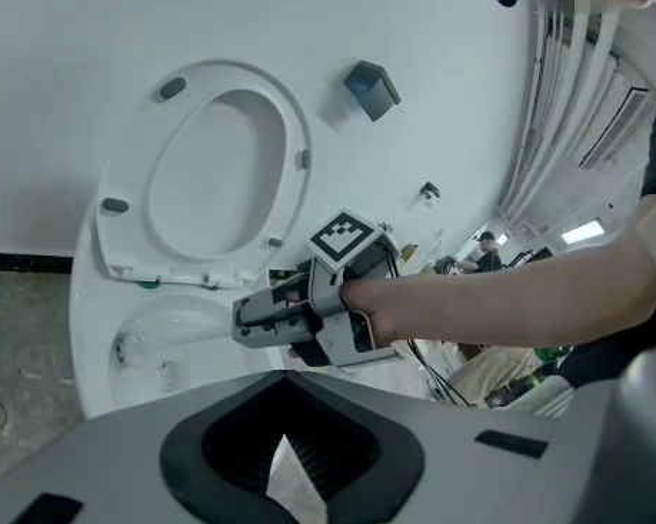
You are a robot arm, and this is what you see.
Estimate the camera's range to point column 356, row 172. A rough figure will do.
1.04 meters, roughly.
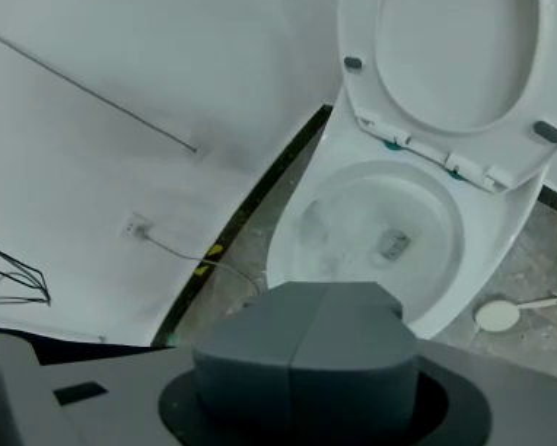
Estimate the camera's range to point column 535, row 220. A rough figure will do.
0.44 meters, roughly.
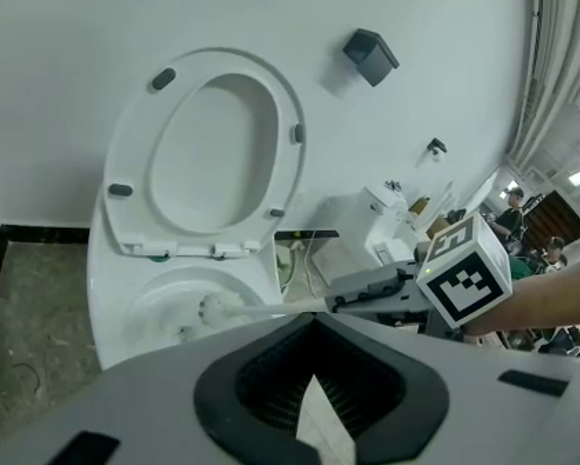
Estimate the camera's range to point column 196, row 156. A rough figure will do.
0.36 meters, roughly.
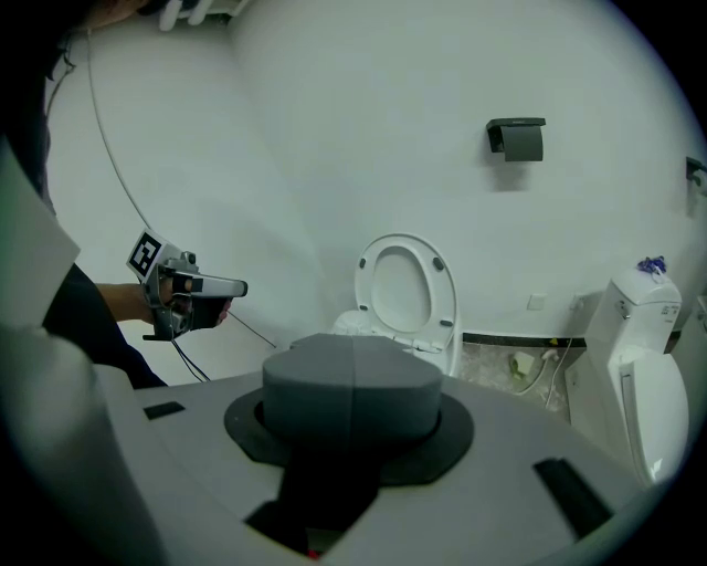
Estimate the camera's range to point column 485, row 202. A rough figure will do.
0.51 meters, roughly.
